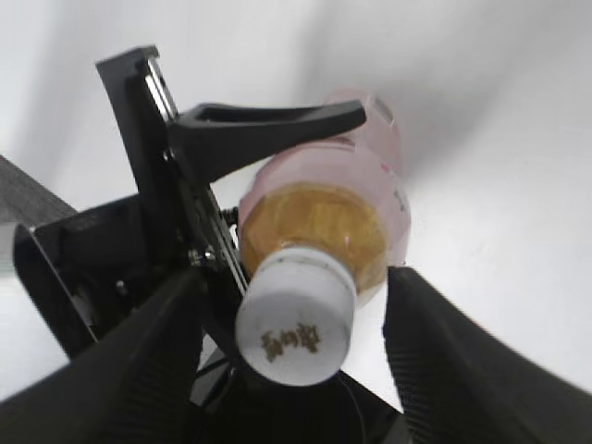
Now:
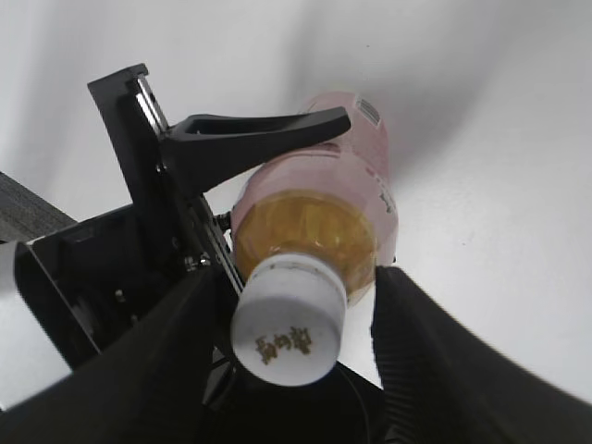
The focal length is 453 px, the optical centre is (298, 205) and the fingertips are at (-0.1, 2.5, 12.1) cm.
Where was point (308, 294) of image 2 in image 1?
[318, 290]
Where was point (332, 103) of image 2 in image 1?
[345, 99]
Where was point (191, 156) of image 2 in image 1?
[200, 144]
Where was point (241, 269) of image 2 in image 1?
[247, 264]
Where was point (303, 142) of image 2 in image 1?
[317, 135]
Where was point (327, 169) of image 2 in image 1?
[341, 163]
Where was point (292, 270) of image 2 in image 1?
[302, 265]
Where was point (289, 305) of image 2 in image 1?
[298, 300]
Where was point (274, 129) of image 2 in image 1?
[287, 120]
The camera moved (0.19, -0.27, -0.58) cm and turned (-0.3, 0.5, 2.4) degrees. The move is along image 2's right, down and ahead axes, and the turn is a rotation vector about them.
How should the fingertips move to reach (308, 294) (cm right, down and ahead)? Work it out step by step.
Match in image 1: (318, 290)
Lens distortion: small, but there's too little parallax to triangulate reliably
Depth: about 10.8 cm
Right of the camera = (x - centre x) * depth / focal length = (308 - 298) * 10.8 / 453 = 0.2 cm
Down from the camera = (y - centre y) * depth / focal length = (294 - 205) * 10.8 / 453 = 2.1 cm
Offset = (right, down, depth) - fingertips = (0.2, 2.1, 10.8) - (-0.1, 2.5, 12.1) = (0.3, -0.4, -1.3) cm
Between the fingers? yes
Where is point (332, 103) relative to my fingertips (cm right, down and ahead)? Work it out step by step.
Match in image 1: (345, 99)
Lens distortion: small
With the camera's turn undone = (345, 99) rotated by (0.3, -0.5, -2.4) degrees = (337, 95)
Parallax in y = 95 - 103 = -8 px, too small to triangulate
Depth: about 27.7 cm
Right of the camera = (x - centre x) * depth / focal length = (332 - 298) * 27.7 / 453 = 2.1 cm
Down from the camera = (y - centre y) * depth / focal length = (103 - 205) * 27.7 / 453 = -6.2 cm
Offset = (right, down, depth) - fingertips = (2.1, -6.2, 27.7) - (-0.1, 2.5, 12.1) = (2.2, -8.7, 15.6) cm
Between the fingers? no
